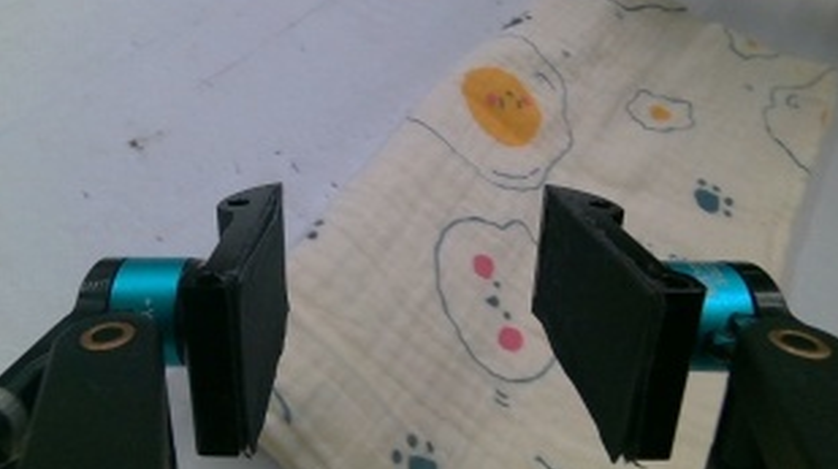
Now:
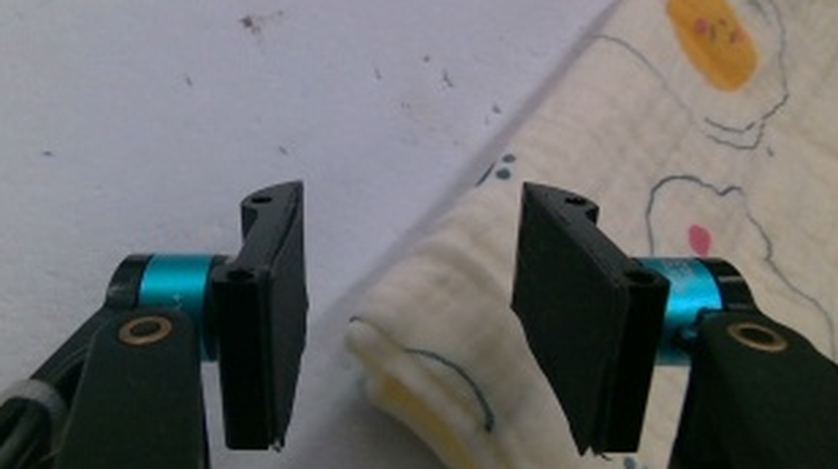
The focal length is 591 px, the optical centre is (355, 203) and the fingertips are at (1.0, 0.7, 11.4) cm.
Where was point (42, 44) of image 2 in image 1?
out of view
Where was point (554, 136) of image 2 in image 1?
[354, 202]
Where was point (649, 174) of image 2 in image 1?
[438, 220]
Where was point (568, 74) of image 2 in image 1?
[379, 151]
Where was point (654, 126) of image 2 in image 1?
[443, 182]
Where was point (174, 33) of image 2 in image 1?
[76, 160]
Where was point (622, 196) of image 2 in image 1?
[412, 240]
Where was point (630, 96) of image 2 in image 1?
[420, 162]
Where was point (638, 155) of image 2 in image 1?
[428, 207]
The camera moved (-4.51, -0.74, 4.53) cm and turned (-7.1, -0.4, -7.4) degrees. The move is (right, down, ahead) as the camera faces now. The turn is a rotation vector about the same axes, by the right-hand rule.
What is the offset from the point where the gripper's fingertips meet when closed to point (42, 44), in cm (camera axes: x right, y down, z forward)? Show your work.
Match in image 1: out of view, so can't triangulate
Estimated depth ≈ 15.2 cm
Right of the camera = (x − centre x) × depth ÷ focal length = (42 − 355) × 15.2 ÷ 591 = -8.1 cm
Down from the camera = (y − centre y) × depth ÷ focal length = (44 − 203) × 15.2 ÷ 591 = -4.1 cm
Offset = (right, down, depth) − fingertips = (-8.1, -4.1, 15.2) − (1.0, 0.7, 11.4) = (-9.1, -4.8, 3.8) cm
Between the fingers? no
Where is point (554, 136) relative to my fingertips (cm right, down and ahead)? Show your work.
Match in image 1: (354, 202)
Lens distortion: small
With the camera's turn undone = (354, 202) rotated by (7.1, 0.4, 7.4) degrees = (363, 129)
Parallax in x = 363 − 554 = -191 px
Pixels from centre = 363 − 355 = 8 px
Depth = (focal length × move right − pixels from centre × move ahead) ÷ parallax = (591 × (-4.51) − 8 × 4.53) ÷ (-191) = (-2665.41 − 36.24) ÷ (-191) = -2701.65 ÷ (-191) = 14.1 cm
Right of the camera = (x − centre x) × depth ÷ focal length = (554 − 355) × 14.1 ÷ 591 = 4.7 cm
Down from the camera = (y − centre y) × depth ÷ focal length = (136 − 203) × 14.1 ÷ 591 = -1.6 cm
Offset = (right, down, depth) − fingertips = (4.7, -1.6, 14.1) − (1.0, 0.7, 11.4) = (3.7, -2.3, 2.7) cm
Between the fingers? no
